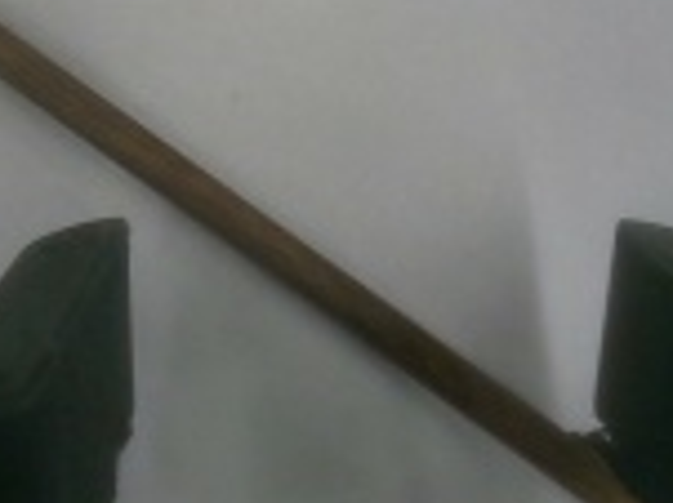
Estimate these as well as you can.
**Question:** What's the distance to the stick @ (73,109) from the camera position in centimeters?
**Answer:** 11.3 centimetres

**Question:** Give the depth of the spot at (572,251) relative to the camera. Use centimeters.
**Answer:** 12.4 centimetres

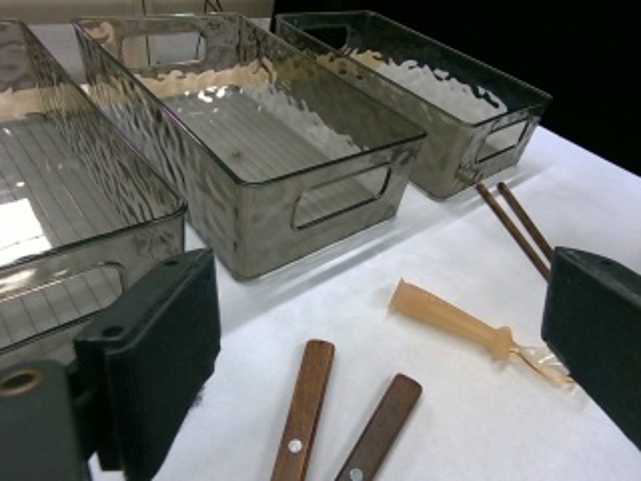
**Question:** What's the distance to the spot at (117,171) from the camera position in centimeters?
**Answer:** 27.0 centimetres

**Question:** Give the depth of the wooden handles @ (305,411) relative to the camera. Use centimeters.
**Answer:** 20.9 centimetres

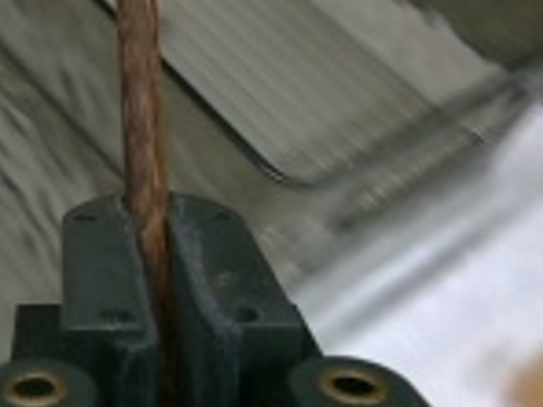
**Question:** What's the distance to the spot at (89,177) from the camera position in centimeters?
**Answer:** 20.2 centimetres

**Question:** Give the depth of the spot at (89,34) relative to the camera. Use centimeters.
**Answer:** 23.7 centimetres

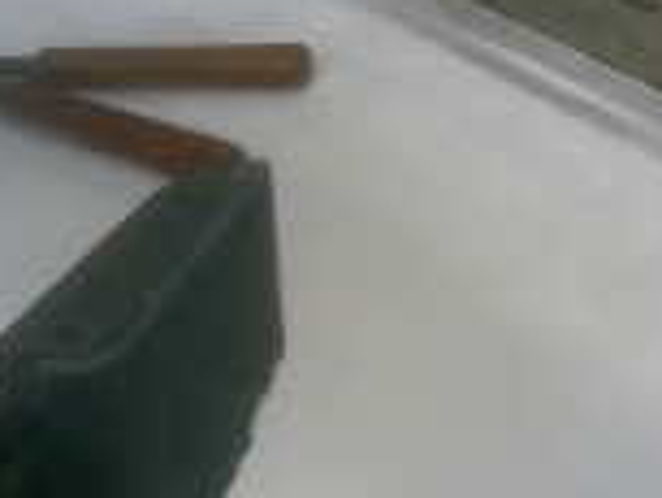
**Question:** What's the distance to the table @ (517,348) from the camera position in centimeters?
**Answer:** 22.8 centimetres

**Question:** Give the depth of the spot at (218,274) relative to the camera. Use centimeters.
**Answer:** 8.7 centimetres

